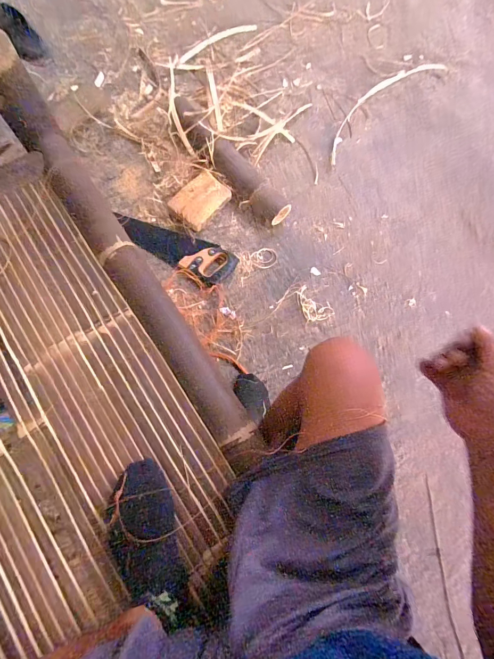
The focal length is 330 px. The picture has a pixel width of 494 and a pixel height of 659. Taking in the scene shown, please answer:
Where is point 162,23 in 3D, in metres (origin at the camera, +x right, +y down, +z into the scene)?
(-0.294, -1.067, 1.153)

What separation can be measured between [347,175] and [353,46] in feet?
1.730

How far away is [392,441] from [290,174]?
0.862 meters

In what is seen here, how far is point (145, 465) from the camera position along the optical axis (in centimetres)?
51.1

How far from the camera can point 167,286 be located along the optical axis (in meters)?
0.925

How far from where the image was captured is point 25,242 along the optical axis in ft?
1.947

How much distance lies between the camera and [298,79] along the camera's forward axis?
1.129 metres

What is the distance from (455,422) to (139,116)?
1197 millimetres

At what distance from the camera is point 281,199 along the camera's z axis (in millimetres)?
985

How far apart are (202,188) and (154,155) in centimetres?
18.9

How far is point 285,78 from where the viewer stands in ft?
3.691

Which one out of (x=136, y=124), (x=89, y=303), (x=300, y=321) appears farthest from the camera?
(x=136, y=124)

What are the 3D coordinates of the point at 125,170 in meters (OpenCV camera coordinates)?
(-0.376, -0.495, 1.028)

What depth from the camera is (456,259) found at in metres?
1.039

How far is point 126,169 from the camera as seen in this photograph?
3.372 feet

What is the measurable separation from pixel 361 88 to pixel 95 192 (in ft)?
3.305

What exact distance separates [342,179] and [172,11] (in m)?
0.862

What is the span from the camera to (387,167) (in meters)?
1.105

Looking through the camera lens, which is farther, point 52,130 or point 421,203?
point 421,203

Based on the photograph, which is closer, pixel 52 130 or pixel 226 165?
pixel 52 130

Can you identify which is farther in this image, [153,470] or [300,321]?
[300,321]

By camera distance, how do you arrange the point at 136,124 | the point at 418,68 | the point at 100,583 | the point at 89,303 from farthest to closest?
the point at 418,68 → the point at 136,124 → the point at 89,303 → the point at 100,583

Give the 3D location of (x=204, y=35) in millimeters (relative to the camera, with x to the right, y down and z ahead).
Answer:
(-148, -1018, 1145)
